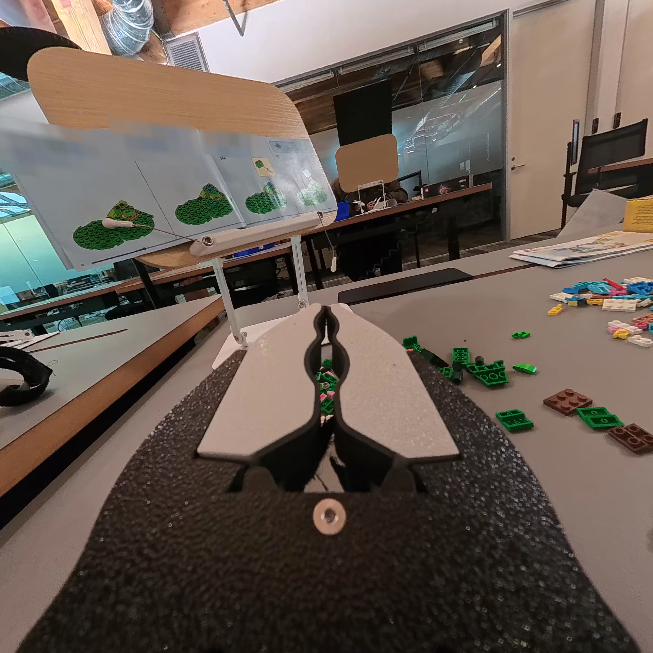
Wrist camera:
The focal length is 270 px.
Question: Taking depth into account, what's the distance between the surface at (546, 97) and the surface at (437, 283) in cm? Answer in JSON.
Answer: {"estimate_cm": 441.9}

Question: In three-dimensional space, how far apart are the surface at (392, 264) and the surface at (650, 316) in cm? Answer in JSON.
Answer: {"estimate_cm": 162.7}

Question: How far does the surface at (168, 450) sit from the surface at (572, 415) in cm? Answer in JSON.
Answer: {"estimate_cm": 24.0}

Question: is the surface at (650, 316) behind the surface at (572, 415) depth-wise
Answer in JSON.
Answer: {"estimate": true}

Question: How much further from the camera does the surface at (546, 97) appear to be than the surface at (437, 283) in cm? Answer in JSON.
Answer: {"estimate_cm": 268.4}

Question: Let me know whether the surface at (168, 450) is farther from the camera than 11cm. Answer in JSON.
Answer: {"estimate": false}

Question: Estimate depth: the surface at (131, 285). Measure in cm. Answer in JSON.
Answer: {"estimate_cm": 179.9}

